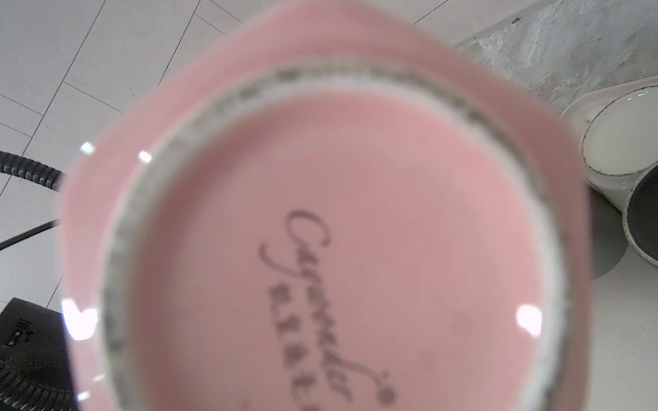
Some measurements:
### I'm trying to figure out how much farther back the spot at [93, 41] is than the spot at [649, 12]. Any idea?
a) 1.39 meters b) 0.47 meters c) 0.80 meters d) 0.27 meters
d

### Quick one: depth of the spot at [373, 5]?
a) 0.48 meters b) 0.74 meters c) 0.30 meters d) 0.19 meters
b

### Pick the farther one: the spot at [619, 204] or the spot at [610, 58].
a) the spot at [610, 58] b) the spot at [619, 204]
a

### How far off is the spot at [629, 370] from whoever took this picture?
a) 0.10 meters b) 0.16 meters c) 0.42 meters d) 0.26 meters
d

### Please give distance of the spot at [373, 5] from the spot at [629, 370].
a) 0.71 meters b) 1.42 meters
a

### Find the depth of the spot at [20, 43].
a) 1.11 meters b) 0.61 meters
b

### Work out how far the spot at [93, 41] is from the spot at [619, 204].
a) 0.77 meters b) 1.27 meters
a

